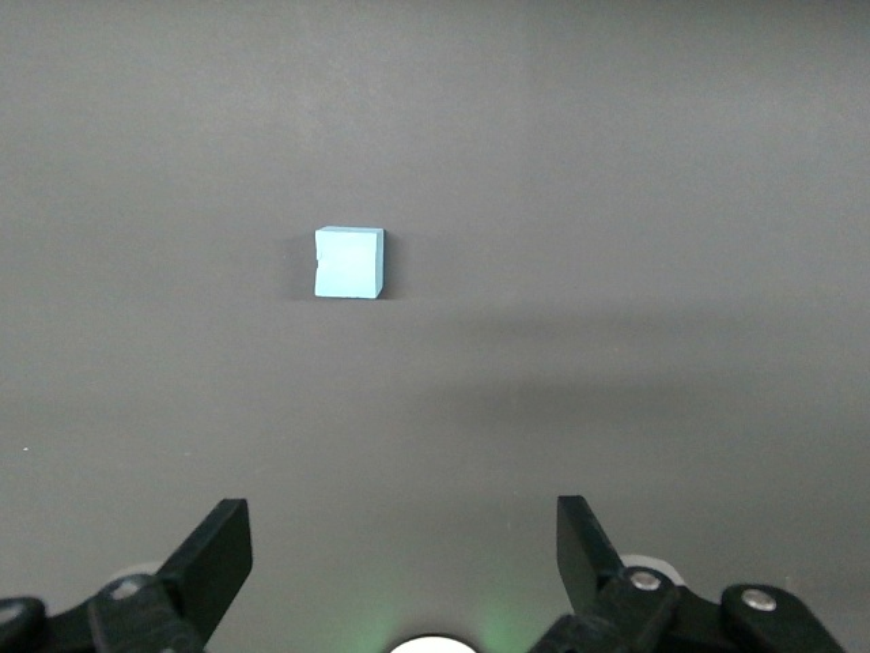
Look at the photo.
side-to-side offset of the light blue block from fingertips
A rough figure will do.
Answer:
3 inches left
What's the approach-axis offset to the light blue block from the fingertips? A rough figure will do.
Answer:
About 13 inches
